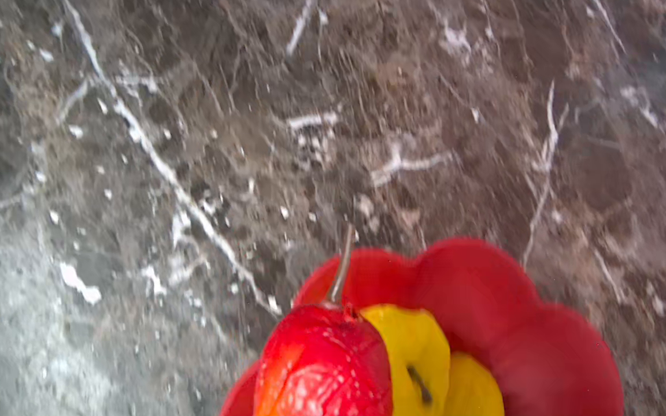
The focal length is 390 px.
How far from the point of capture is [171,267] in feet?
0.805

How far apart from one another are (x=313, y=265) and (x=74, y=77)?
199 millimetres

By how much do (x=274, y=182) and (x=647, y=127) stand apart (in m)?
0.341

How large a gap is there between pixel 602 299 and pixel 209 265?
11.92 inches

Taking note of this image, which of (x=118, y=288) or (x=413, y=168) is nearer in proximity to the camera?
(x=118, y=288)

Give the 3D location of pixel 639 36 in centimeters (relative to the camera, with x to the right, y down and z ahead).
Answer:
(29.0, -15.1, 39.0)

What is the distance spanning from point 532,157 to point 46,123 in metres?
0.359

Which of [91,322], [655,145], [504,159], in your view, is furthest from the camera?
[655,145]

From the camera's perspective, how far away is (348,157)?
0.291 metres

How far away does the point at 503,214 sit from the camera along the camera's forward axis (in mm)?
311

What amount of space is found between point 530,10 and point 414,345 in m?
0.312

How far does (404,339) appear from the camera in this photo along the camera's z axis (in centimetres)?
20.4

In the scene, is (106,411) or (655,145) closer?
(106,411)

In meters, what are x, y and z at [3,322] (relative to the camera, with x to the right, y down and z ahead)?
(-0.193, 0.063, 0.218)

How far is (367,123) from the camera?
30.1 cm

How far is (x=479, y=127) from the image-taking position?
324 millimetres

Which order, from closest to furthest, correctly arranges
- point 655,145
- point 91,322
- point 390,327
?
point 390,327, point 91,322, point 655,145

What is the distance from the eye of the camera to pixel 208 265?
25.1 cm

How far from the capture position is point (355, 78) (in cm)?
30.8

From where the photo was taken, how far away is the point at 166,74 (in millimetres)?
275

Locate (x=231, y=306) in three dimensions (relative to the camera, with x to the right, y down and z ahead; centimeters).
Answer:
(-6.6, 6.1, 24.8)

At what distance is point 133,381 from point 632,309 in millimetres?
373

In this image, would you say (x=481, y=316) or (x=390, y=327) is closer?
(x=390, y=327)
